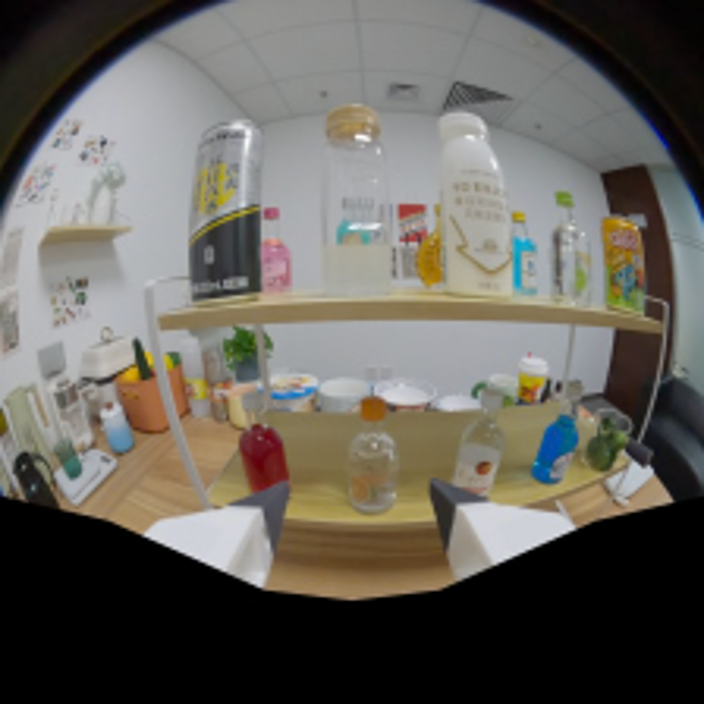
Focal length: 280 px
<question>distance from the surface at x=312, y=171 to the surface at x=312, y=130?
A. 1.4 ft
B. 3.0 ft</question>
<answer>A</answer>
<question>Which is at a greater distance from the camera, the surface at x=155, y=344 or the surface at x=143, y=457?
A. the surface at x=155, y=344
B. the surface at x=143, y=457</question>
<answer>B</answer>
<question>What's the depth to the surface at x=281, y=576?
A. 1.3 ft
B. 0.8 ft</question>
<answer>B</answer>
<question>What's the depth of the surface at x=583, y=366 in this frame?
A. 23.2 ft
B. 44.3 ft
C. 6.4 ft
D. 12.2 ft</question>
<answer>C</answer>
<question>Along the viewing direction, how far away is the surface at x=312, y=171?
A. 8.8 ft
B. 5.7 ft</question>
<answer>B</answer>
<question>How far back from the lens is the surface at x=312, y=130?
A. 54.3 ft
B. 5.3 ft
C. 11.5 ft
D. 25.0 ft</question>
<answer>B</answer>
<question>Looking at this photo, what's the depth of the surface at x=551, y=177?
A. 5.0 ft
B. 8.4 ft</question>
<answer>A</answer>
